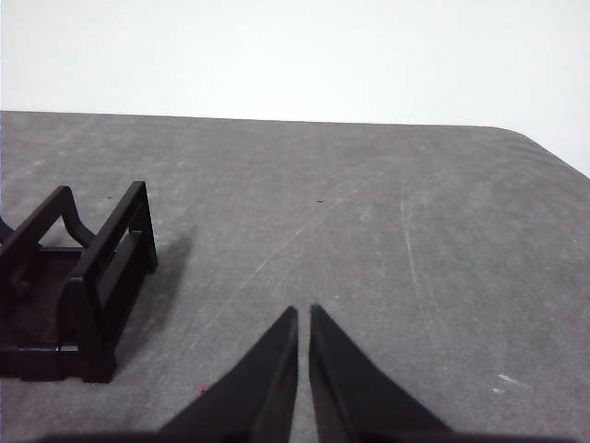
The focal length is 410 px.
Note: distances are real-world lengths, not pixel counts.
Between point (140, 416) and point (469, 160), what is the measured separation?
534 mm

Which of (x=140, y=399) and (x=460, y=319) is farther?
(x=460, y=319)

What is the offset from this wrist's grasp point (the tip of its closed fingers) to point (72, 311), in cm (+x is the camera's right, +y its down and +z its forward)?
(-12.4, 1.9, 10.0)

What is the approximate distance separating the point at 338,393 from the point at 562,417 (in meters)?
0.24

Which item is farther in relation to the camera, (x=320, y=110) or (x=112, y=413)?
(x=320, y=110)

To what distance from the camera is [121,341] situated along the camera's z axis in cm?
27.9

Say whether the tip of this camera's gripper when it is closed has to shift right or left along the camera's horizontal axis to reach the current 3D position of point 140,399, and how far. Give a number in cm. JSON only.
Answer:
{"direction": "left", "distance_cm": 9.5}

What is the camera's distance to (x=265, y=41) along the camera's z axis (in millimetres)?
647

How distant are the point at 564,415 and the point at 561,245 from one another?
218 millimetres

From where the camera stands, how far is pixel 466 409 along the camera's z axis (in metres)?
0.25

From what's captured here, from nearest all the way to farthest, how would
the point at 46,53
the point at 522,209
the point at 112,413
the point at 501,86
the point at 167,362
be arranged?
the point at 112,413 → the point at 167,362 → the point at 522,209 → the point at 46,53 → the point at 501,86

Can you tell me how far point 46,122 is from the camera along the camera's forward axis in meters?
0.63

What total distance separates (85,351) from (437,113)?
0.65m

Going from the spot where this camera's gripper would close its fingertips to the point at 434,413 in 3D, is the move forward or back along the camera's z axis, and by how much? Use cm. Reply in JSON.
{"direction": "forward", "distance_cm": 12.3}

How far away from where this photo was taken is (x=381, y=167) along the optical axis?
56.2 centimetres

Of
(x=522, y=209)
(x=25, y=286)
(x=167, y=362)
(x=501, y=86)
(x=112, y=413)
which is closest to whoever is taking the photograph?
(x=112, y=413)

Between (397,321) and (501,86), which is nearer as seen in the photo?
(397,321)

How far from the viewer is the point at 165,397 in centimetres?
24.6

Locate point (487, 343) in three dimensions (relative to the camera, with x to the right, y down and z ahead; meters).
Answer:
(0.131, 0.088, 0.296)

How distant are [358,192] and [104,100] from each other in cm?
45.6

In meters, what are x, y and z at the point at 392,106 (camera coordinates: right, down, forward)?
(0.153, -0.193, 0.708)

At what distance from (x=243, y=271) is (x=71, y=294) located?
0.493ft

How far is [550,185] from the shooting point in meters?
0.54

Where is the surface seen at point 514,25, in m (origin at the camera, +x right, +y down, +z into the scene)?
(0.334, -0.306, 0.656)

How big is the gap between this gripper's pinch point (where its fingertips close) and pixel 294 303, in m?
0.20

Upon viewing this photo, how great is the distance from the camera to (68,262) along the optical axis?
1.088ft

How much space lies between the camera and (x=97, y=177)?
0.48 m
